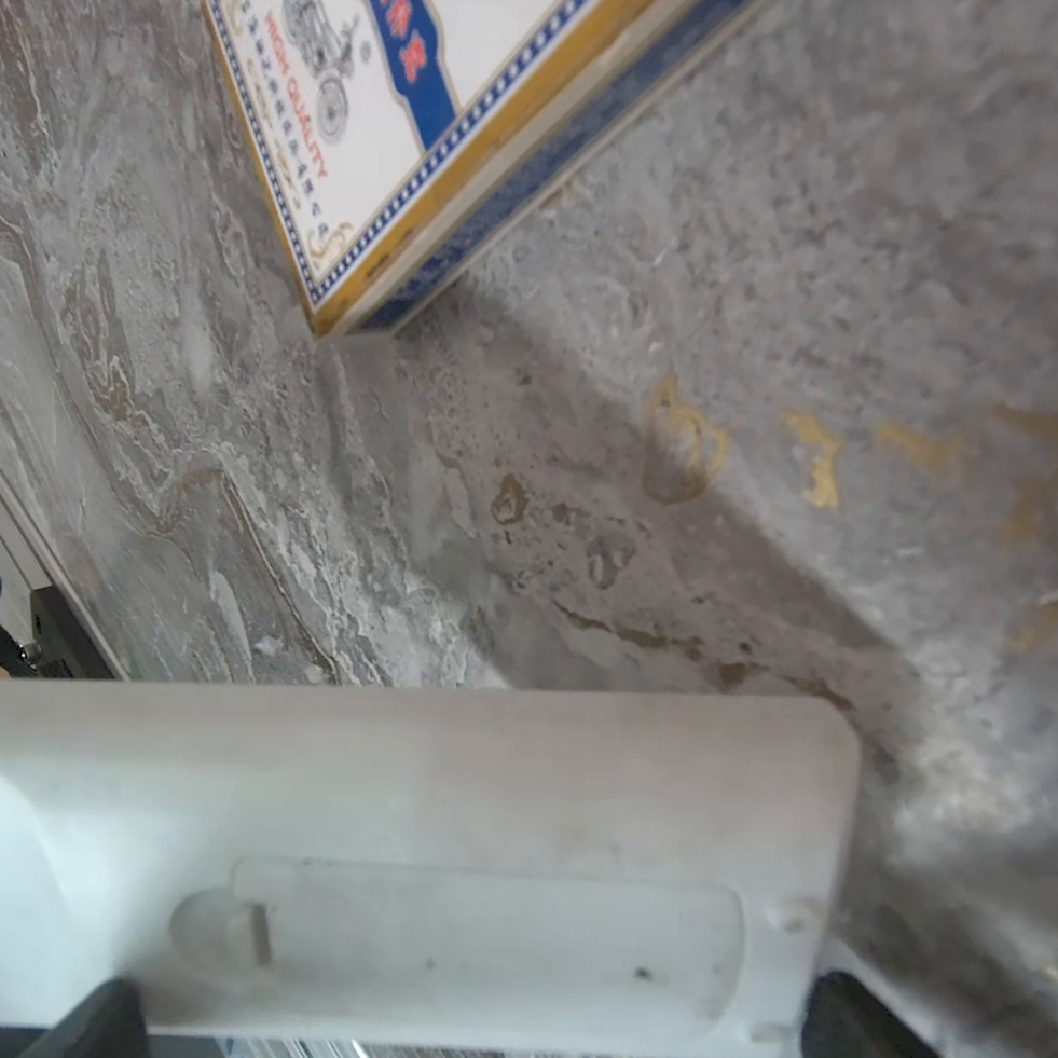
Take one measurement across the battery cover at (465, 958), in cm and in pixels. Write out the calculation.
Real size ≈ 6.8 cm
Edges: (173, 940), (741, 976)
Apparent size = √((741 − 173)² + (976 − 940)²) = 569 px
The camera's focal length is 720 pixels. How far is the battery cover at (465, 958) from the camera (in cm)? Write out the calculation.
Distance = focal length × real size / apparent size = 720 × 6.8 / 569 = 8.6 cm
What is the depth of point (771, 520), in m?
0.095
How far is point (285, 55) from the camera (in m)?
0.111
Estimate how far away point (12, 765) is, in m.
0.083
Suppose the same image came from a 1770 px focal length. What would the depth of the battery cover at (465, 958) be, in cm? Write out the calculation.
Distance = focal length × real size / apparent size = 1770 × 6.8 / 569 = 21.2 cm
